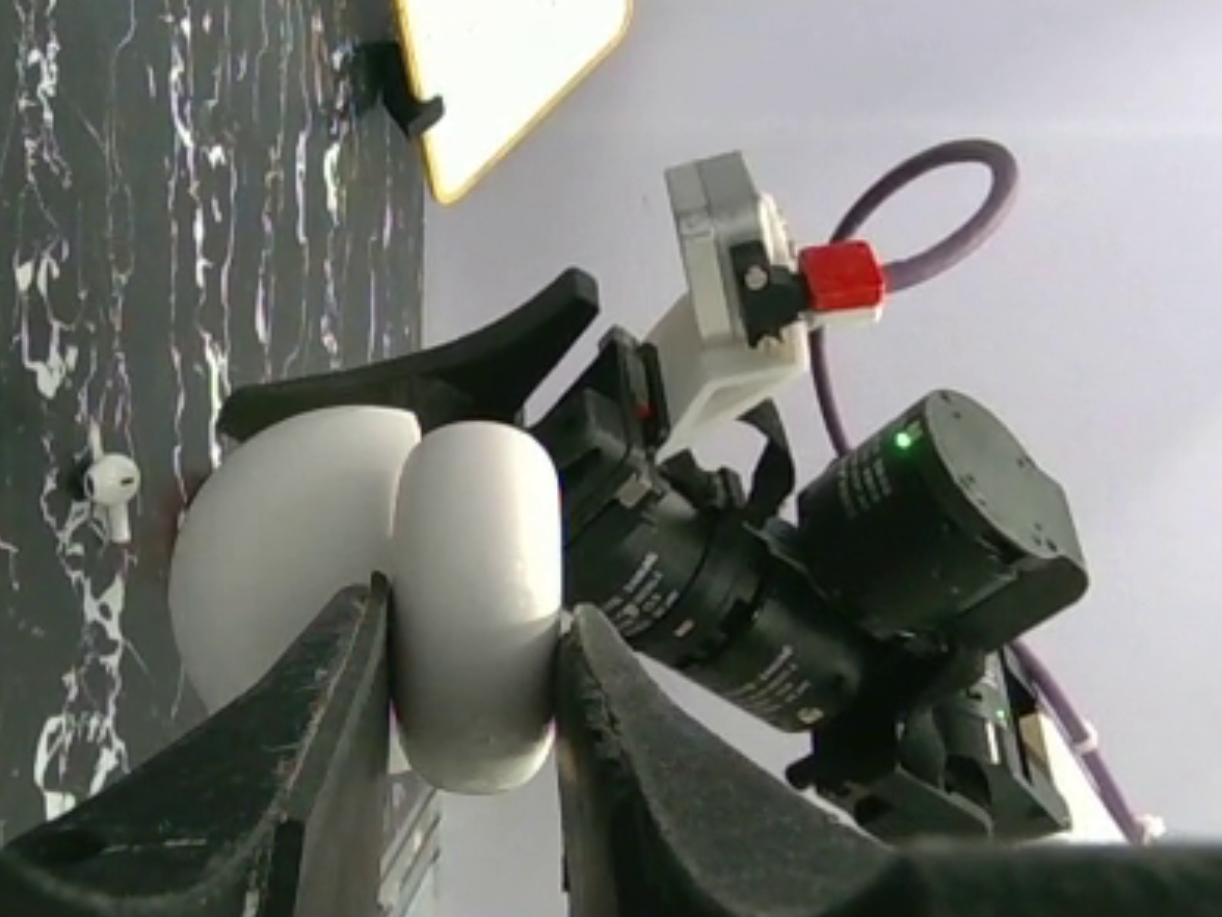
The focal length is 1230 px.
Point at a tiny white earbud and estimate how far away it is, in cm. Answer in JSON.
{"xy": [110, 481], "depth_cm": 38.2}
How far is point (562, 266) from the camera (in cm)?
88.6
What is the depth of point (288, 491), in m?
0.16
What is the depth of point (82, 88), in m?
0.36
